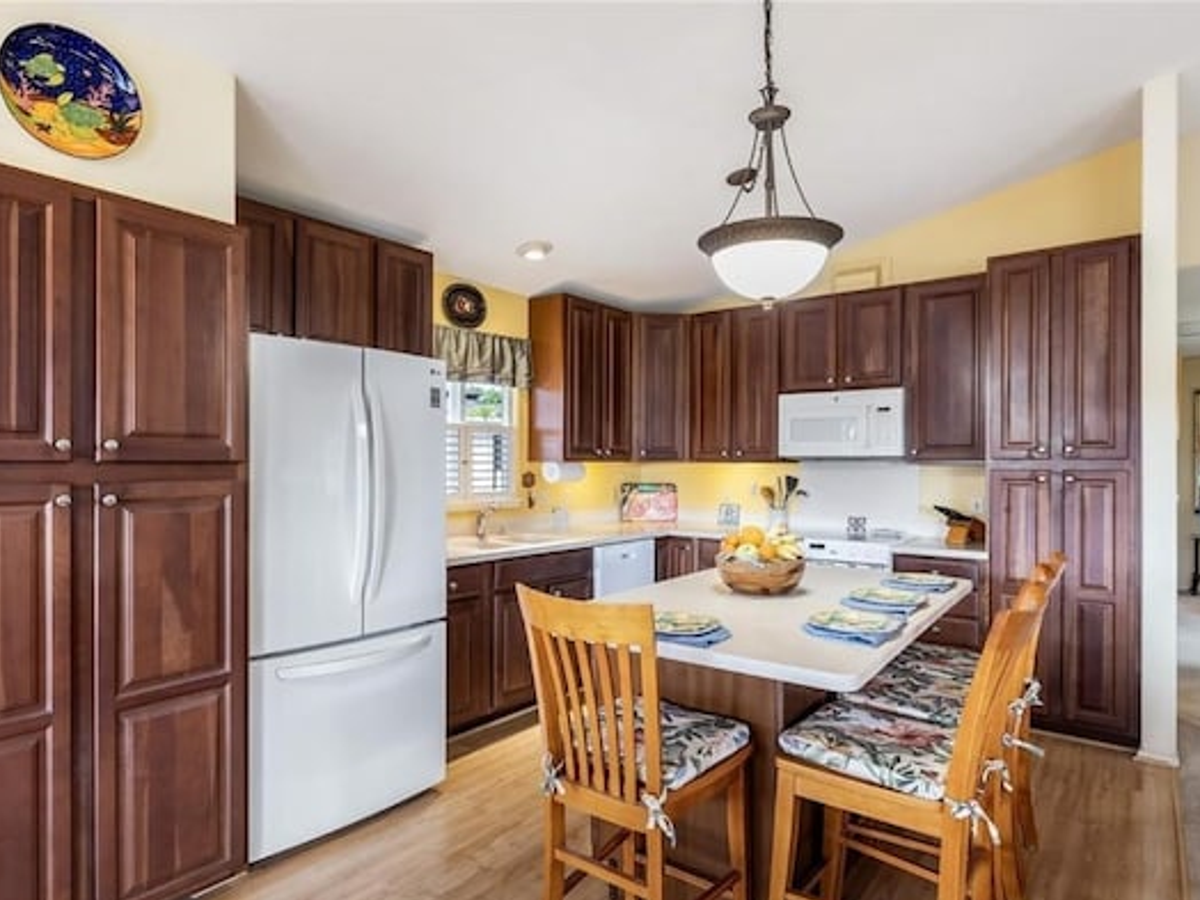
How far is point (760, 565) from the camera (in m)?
2.535
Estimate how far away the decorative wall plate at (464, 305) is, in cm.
429.7
